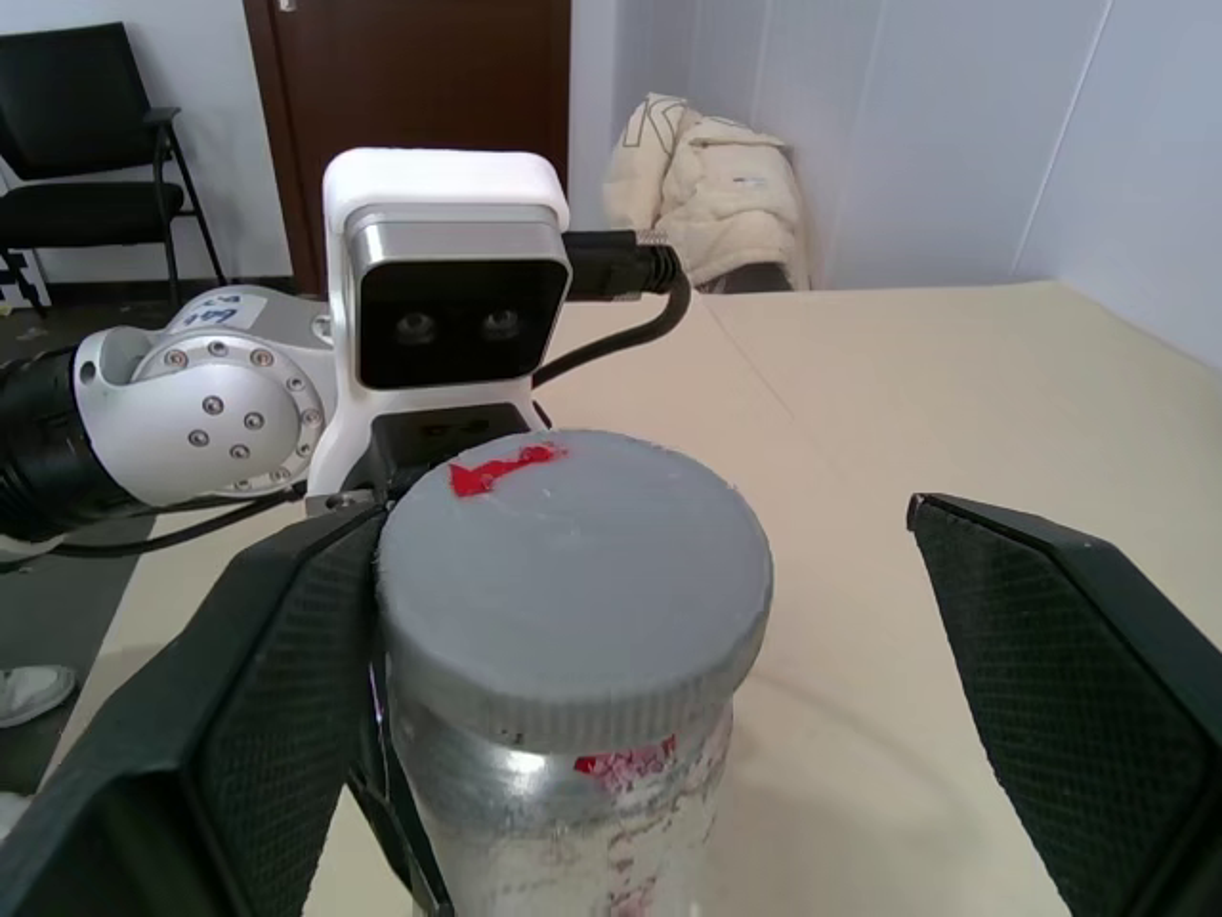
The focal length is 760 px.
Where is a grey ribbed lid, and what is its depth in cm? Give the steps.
Position in the image: (575, 610)
Edges: (380, 592), (770, 592)
Span in pixels = 770 − 380 = 390 px
Physical span ≈ 4.4 cm
Distance = focal length × physical span ÷ span in pixels = 760 × 4.4 ÷ 390 = 8.6 cm
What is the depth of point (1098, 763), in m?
0.066
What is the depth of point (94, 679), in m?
0.331
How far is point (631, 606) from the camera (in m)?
0.083
